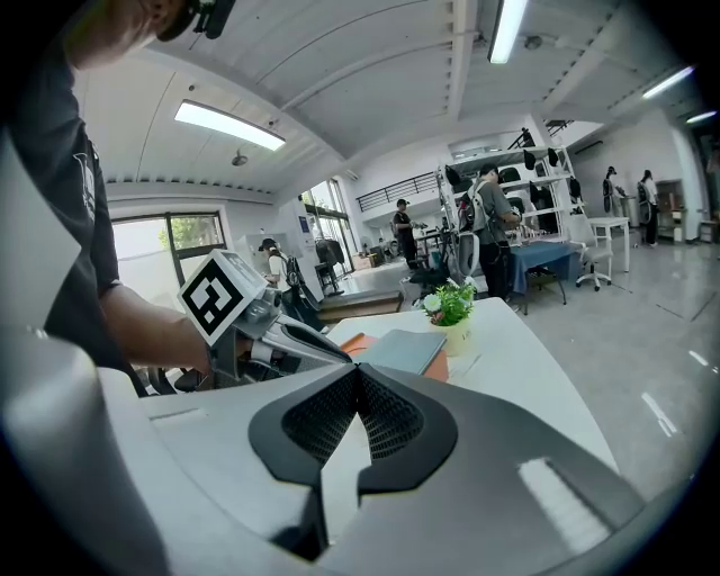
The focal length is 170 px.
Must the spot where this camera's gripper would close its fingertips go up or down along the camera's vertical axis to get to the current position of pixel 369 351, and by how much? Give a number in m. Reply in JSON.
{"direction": "down", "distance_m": 0.101}

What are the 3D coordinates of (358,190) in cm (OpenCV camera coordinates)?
(-10.6, -360.4, 625.6)

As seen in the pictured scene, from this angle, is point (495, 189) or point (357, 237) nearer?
point (495, 189)

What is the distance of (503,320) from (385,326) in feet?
1.347

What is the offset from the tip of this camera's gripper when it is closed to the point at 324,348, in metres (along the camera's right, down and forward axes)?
(-0.039, 0.031, 0.098)

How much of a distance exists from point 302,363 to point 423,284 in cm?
266.1

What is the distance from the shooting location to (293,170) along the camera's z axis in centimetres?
274.8

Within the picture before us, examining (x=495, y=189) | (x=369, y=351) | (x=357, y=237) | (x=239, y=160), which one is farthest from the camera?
(x=357, y=237)

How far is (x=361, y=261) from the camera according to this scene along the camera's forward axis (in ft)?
19.154

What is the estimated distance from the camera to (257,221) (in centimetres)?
300.7

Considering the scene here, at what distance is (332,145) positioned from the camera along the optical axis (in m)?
2.176

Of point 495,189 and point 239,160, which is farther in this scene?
point 239,160

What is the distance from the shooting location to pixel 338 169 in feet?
9.051

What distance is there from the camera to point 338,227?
18.405 feet

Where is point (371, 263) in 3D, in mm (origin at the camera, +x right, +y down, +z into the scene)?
(369, -618, 5776)

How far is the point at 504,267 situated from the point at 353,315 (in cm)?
223.6

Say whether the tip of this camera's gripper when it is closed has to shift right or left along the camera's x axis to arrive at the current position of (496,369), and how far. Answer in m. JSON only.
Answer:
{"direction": "right", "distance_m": 0.291}

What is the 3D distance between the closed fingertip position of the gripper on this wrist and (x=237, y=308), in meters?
0.102

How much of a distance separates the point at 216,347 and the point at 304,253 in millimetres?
4300

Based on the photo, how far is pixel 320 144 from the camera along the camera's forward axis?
6.601ft

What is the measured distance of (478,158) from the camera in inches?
62.86

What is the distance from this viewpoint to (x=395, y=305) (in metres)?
2.595

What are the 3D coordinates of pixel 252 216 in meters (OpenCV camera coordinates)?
(-2.150, -1.296, 2.925)

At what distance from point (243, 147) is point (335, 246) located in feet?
10.620

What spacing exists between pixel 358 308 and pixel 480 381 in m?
2.702

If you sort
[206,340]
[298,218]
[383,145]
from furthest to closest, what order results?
[298,218] → [383,145] → [206,340]

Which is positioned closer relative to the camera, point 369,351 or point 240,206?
point 369,351
